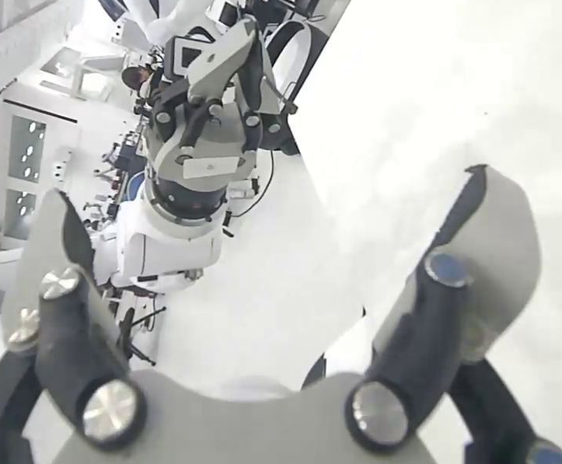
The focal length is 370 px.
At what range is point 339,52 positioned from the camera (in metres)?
0.481

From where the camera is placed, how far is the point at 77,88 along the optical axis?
15.621 ft

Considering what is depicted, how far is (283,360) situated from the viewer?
187.9cm

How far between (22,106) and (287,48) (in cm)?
489.8

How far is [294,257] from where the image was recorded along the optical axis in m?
1.947

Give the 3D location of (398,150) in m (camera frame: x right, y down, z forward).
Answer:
(0.117, -0.084, 0.348)

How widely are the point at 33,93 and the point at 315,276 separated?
5.234m

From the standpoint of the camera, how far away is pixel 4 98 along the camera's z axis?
4.558 m

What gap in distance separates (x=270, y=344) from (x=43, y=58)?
18.668 feet

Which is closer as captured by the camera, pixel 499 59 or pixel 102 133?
pixel 499 59

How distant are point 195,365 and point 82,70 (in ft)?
14.743

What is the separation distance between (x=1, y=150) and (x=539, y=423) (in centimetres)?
645.0

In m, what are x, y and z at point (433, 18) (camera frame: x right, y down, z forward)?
(0.154, -0.216, 0.331)

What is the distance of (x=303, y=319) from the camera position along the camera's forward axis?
70.27 inches

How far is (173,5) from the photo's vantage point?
1351 millimetres

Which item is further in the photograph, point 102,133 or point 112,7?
point 102,133

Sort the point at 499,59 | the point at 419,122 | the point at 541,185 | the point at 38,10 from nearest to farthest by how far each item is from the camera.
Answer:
the point at 541,185, the point at 499,59, the point at 419,122, the point at 38,10

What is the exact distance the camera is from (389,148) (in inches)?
14.19

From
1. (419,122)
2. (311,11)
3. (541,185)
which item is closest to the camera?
(541,185)

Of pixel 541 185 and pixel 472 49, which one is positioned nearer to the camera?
pixel 541 185

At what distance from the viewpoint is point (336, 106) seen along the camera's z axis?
0.463 meters

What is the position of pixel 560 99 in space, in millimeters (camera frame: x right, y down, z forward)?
(180, -87, 227)

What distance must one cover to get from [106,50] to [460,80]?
6.144 m
